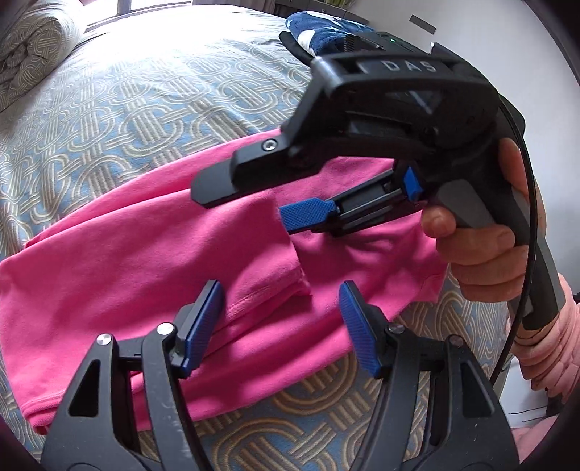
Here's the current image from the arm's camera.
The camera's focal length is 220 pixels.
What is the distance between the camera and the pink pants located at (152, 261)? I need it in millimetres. 110mm.
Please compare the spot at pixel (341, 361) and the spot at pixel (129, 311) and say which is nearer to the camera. The spot at pixel (129, 311).
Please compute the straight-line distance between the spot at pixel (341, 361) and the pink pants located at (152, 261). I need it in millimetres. 131mm.
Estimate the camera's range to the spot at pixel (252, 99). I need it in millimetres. 239mm.
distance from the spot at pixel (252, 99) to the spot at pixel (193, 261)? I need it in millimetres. 215mm.
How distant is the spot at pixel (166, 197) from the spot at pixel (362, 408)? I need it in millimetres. 188mm.
